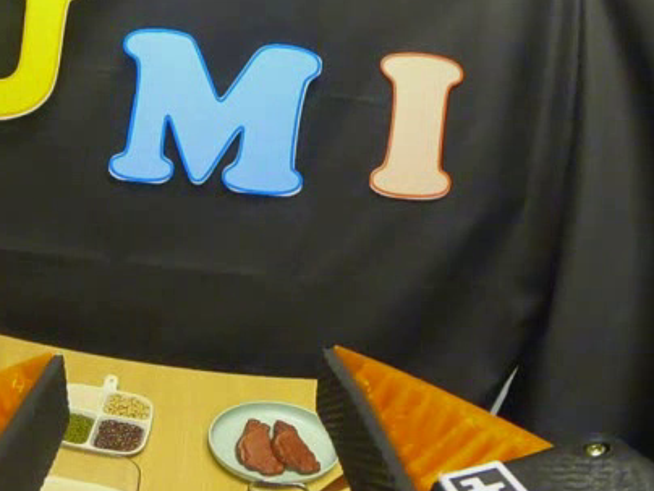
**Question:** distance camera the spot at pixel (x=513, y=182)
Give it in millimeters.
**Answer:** around 1072 mm

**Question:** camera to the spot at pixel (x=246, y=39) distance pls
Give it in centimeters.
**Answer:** around 82.2 cm

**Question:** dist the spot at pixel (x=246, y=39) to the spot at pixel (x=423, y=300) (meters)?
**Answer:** around 0.690 m

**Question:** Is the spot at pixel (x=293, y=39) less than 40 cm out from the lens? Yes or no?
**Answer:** no

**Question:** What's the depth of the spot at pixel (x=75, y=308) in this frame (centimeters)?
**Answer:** around 89.8 cm

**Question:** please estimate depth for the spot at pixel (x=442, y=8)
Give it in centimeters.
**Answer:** around 92.4 cm

